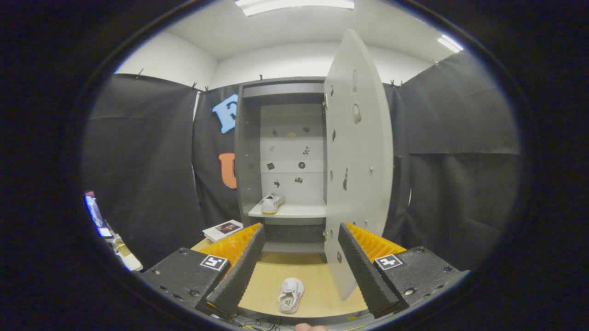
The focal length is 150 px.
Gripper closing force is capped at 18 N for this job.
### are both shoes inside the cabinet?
No, one of them is on the wooden surface in front of the cabinet.

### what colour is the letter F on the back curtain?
The letter F is light blue.

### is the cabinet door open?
Yes, the cabinet door is open.

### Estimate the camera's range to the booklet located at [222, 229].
0.73 m

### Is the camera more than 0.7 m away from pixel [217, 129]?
yes

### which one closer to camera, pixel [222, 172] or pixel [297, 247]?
pixel [297, 247]

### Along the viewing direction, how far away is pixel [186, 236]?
0.80 m

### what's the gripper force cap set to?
The gripper closing force is capped at 18 N.

